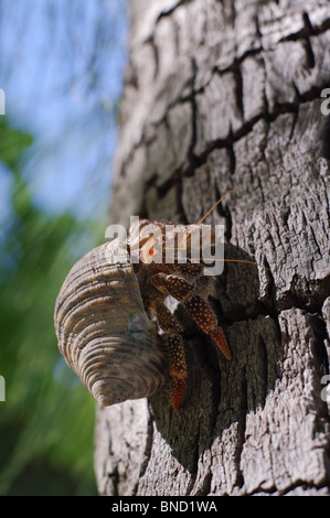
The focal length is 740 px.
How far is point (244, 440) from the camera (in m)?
0.18
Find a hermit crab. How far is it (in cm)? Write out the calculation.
Pixel: (134, 310)
Edge pixels: (98, 400), (171, 224)
Size in the image = sqrt((171 - 98)^2 + (400 - 224)^2) = 191 px
True size ≈ 5.2 cm
Depth = focal length * true size / size in the image = 740 * 5.2 / 191 = 20.1 cm
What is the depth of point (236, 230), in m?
0.22
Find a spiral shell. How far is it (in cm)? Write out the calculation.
Pixel: (108, 331)
Edge pixels: (84, 256), (130, 398)
Size in the image = sqrt((130 - 84)^2 + (398 - 256)^2) = 149 px
True size ≈ 4.1 cm
Depth = focal length * true size / size in the image = 740 * 4.1 / 149 = 20.4 cm
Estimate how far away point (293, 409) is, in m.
0.18
